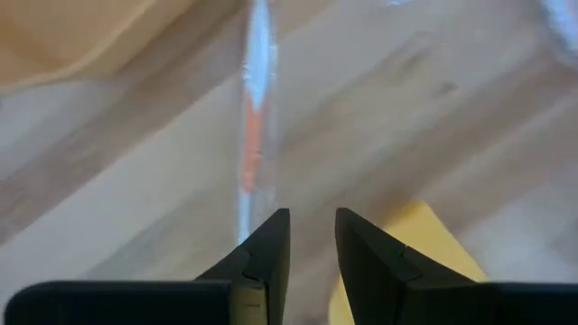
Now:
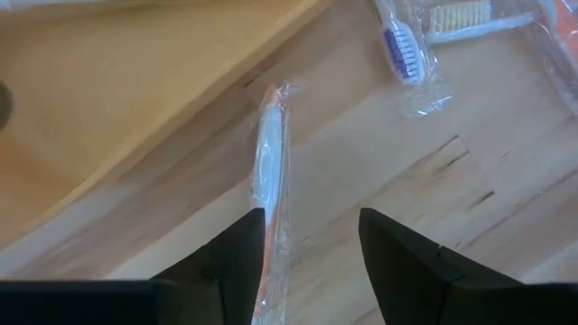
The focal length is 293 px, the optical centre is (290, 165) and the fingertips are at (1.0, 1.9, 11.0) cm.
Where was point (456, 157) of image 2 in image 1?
[420, 53]
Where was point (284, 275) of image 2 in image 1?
[273, 158]
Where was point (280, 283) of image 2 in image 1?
[270, 166]
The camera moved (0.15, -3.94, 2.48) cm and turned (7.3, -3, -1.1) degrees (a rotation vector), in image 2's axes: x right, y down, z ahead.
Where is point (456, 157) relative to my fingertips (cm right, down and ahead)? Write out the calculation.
In image 1: (420, 53)
Lens distortion: small
With the camera's turn undone = (420, 53) rotated by (-7.3, 3, 1.1) degrees = (435, 94)
Disparity in y = 94 - 157 = -63 px
Pixels from centre = 94 - 165 = -71 px
Depth = (focal length * move down - pixels from centre * move ahead) / disparity = (293 * (-3.94) - (-71) * 2.48) / (-63) = (-1154.42 - (-176.08)) / (-63) = -978.34 / (-63) = 15.5 cm
Right of the camera = (x - centre x) * depth / focal length = (456 - 290) * 15.5 / 293 = 8.8 cm
Down from the camera = (y - centre y) * depth / focal length = (157 - 165) * 15.5 / 293 = -0.4 cm
From the fingertips = (right, down, depth) - fingertips = (8.8, -0.4, 15.5) - (1.0, 1.9, 11.0) = (7.8, -2.3, 4.5) cm
Between the fingers? no
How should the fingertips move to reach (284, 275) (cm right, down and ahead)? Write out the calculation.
In image 1: (273, 158)
Lens distortion: small
With the camera's turn undone = (273, 158) rotated by (-7.3, 3, 1.1) degrees = (288, 195)
Disparity in y = 195 - 275 = -80 px
Pixels from centre = 195 - 165 = 30 px
Depth = (focal length * move down - pixels from centre * move ahead) / disparity = (293 * (-3.94) - 30 * 2.48) / (-80) = (-1154.42 - 74.4) / (-80) = -1228.82 / (-80) = 15.4 cm
Right of the camera = (x - centre x) * depth / focal length = (284 - 290) * 15.4 / 293 = -0.3 cm
Down from the camera = (y - centre y) * depth / focal length = (275 - 165) * 15.4 / 293 = 5.8 cm
From the fingertips = (right, down, depth) - fingertips = (-0.3, 5.8, 15.4) - (1.0, 1.9, 11.0) = (-1.3, 3.9, 4.4) cm
Between the fingers? no
